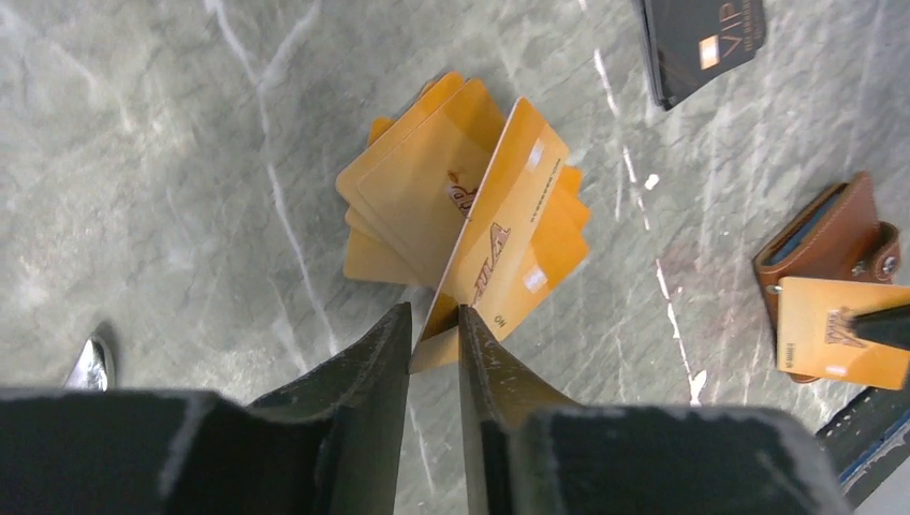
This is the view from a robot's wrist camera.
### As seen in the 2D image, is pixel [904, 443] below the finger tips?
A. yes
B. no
A

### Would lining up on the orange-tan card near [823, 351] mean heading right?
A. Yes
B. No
A

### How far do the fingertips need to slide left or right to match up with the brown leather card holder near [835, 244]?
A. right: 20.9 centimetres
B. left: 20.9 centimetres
A

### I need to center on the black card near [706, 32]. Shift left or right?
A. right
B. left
A

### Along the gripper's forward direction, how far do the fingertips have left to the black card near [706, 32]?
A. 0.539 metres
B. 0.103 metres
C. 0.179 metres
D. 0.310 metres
B

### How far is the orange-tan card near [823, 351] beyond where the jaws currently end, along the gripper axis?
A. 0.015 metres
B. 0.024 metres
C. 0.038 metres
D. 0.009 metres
C

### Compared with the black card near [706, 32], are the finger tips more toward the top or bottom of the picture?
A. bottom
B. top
A

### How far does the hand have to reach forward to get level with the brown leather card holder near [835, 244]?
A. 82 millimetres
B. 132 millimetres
A

